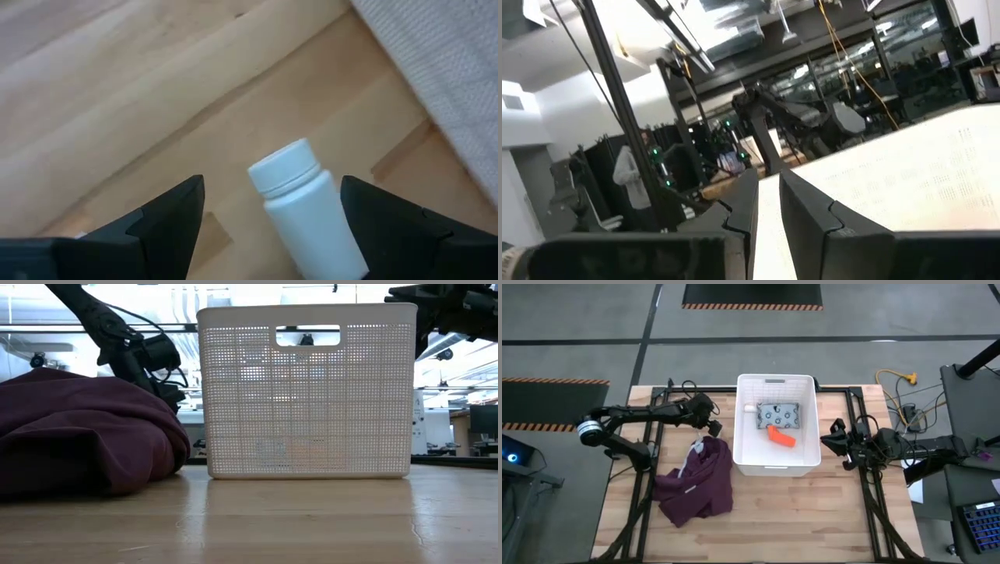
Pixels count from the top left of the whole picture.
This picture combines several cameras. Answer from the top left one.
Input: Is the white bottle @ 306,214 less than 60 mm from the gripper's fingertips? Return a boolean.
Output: True
